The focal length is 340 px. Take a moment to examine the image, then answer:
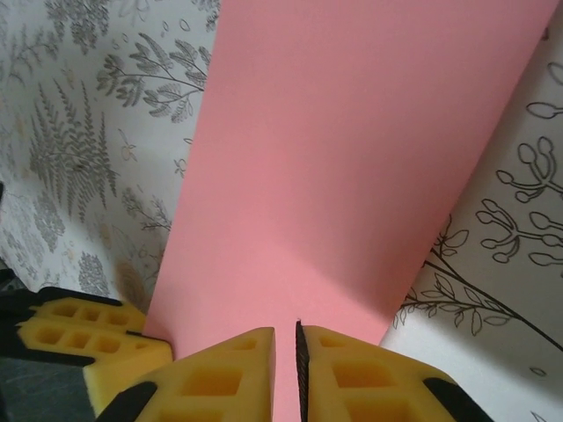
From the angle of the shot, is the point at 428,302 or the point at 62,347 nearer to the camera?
the point at 428,302

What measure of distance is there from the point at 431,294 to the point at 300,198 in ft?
0.164

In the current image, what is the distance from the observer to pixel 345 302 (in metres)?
0.114

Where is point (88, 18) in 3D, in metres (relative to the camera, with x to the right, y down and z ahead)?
(-0.107, -0.105, 0.185)

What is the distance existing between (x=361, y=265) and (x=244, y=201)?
5.1 cm

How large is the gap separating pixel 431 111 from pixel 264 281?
0.084 metres

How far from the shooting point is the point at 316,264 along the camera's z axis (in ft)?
0.386

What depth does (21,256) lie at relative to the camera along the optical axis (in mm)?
386

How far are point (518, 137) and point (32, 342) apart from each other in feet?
0.596

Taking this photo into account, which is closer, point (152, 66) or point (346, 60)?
point (346, 60)

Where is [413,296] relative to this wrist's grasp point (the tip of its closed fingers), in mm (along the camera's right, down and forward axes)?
(37, -10, 7)

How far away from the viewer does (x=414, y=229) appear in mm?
96

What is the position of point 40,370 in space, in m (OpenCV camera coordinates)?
(-0.094, 0.062, 0.131)

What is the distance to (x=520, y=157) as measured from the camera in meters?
0.077

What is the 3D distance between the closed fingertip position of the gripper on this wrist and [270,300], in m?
0.041

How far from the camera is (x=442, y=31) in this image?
0.082 metres

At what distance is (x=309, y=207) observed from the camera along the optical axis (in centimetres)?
11.5

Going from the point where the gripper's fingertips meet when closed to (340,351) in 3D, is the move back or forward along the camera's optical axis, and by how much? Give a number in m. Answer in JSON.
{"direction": "back", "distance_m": 0.020}

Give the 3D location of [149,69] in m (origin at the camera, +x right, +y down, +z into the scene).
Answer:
(-0.063, -0.066, 0.159)

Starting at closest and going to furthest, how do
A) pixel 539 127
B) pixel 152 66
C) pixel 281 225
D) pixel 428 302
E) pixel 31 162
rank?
pixel 539 127 < pixel 428 302 < pixel 281 225 < pixel 152 66 < pixel 31 162

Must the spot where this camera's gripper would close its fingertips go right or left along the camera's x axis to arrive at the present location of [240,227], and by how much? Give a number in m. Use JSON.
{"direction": "left", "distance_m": 0.018}

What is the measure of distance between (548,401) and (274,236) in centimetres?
8.9

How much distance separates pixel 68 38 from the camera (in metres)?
0.205

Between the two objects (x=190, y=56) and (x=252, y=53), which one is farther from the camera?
(x=190, y=56)

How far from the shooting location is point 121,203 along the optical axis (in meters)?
0.203

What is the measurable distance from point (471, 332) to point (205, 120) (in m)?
0.115

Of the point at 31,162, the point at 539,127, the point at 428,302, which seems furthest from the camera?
the point at 31,162
